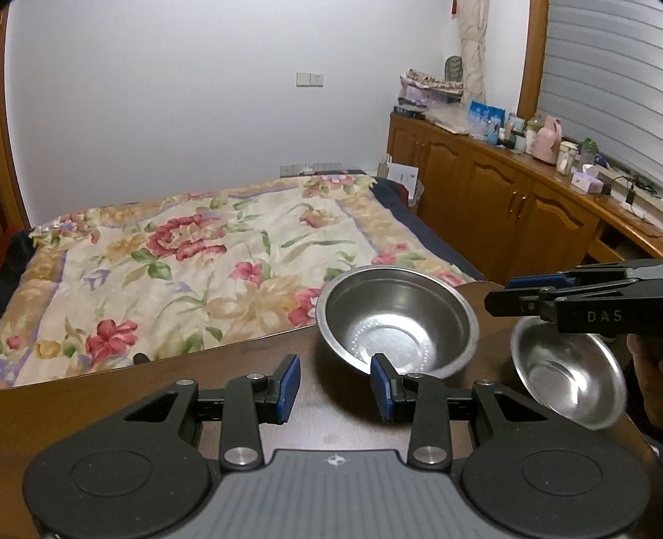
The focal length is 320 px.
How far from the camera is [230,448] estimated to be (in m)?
0.061

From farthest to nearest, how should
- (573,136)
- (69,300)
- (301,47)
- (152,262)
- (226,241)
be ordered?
(301,47) > (573,136) > (226,241) > (152,262) > (69,300)

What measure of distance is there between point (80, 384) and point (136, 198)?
1.867 m

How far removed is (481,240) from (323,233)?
35.90 inches

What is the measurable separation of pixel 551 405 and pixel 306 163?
201.0 cm

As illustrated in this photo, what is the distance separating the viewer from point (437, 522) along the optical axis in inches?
1.52

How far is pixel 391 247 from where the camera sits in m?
0.950

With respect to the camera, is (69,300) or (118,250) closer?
(69,300)

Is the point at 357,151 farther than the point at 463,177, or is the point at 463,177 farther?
the point at 357,151

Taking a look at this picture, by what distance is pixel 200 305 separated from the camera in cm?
68.7

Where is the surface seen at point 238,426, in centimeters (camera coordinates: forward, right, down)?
(7.0, -2.3, 3.8)

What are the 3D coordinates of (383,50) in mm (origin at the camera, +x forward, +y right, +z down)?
(1712, 327, -1431)

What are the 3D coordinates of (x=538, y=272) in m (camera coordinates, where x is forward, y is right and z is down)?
(1.162, 0.879, 0.001)

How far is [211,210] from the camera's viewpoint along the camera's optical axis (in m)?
1.079

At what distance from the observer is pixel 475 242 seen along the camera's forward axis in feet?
4.973

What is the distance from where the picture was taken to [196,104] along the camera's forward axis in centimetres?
154.6

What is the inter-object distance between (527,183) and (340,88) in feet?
4.160

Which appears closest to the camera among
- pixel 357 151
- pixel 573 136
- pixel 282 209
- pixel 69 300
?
pixel 69 300

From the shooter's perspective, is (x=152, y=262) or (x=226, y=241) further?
(x=226, y=241)

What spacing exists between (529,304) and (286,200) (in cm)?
105.9

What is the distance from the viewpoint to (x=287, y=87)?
168.9 cm

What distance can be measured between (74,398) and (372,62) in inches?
85.64

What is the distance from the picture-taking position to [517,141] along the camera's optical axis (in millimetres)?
1383
